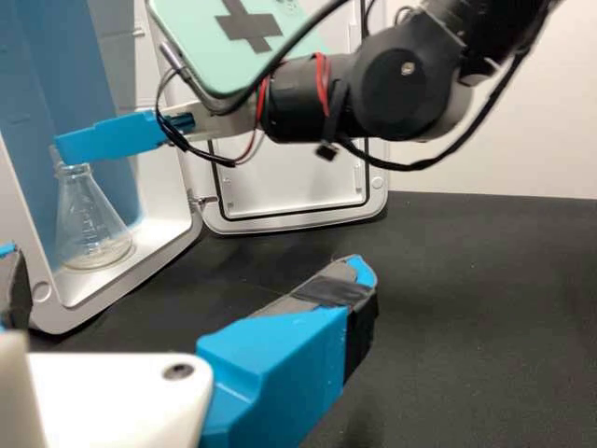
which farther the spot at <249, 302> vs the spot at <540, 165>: the spot at <540, 165>
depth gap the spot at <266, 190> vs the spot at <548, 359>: 261 mm
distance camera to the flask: 485 mm
